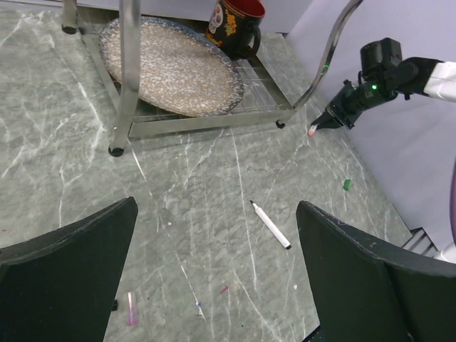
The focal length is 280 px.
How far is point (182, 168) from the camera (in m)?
0.486
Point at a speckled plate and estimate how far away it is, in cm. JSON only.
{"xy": [190, 78], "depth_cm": 53.0}
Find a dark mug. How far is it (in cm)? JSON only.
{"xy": [235, 21], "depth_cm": 56.2}
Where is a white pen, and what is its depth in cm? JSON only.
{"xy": [258, 210], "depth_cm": 51.1}
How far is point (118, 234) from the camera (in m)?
0.126
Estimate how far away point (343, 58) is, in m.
0.793
